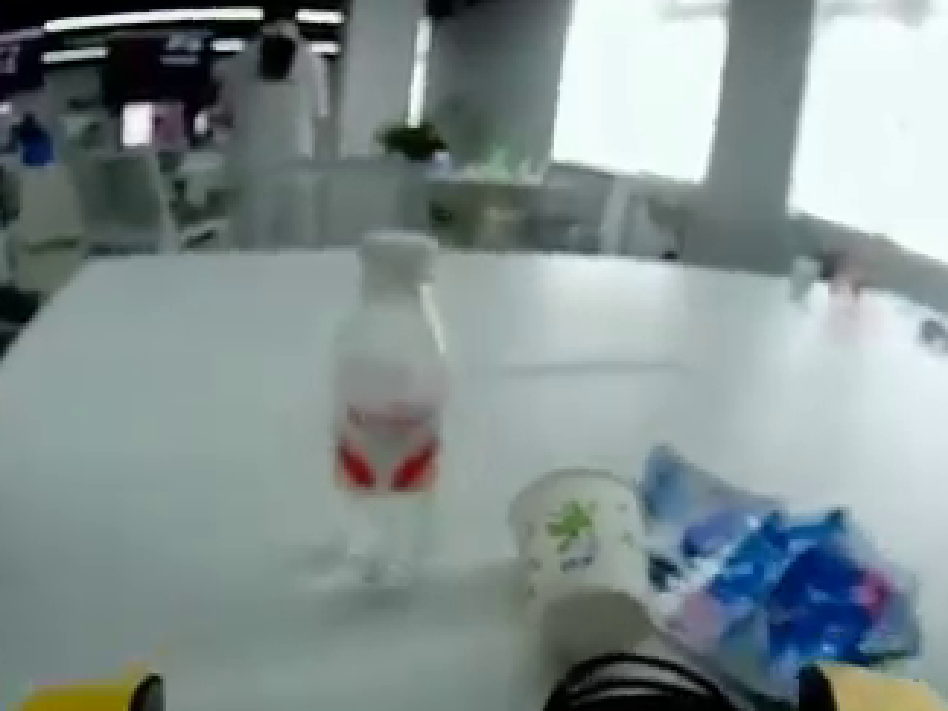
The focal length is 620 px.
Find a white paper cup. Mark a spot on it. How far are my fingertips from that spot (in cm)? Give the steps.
Where the fingertips would meet: pixel (450, 656), depth ≈ 12.4 cm
White paper cup: pixel (573, 517), depth ≈ 29.1 cm
Ahead = object depth - fingertip depth = 29.1 - 12.4 = 16.7 cm
Right of the fingertips ≈ 5.6 cm
Down from the fingertips ≈ -0.3 cm
Total distance = √(ahead² + right² + down²) = √(16.7² + 5.6² + (-0.3)²) = 17.6 cm
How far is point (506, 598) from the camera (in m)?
0.32
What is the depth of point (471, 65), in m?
4.95
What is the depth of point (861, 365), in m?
0.83
